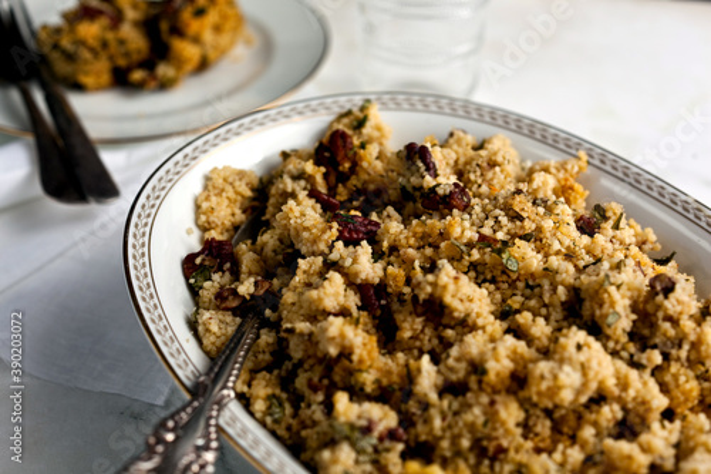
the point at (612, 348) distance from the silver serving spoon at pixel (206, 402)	20 cm
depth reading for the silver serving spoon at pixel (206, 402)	47 cm
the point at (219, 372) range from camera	49 cm
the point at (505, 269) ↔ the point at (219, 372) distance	16 cm
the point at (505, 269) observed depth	52 cm
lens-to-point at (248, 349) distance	51 cm
